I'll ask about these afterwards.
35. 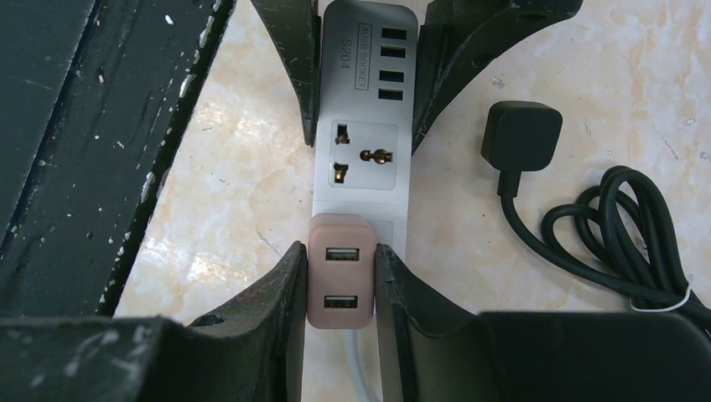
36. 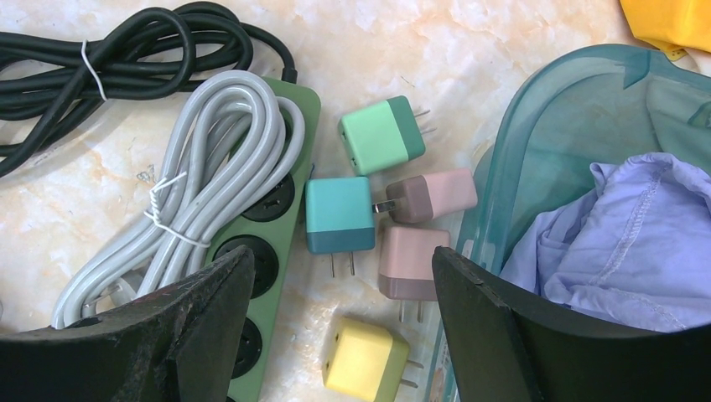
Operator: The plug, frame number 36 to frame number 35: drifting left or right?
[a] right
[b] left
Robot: a
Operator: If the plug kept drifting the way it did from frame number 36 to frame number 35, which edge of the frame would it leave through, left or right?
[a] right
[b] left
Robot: a
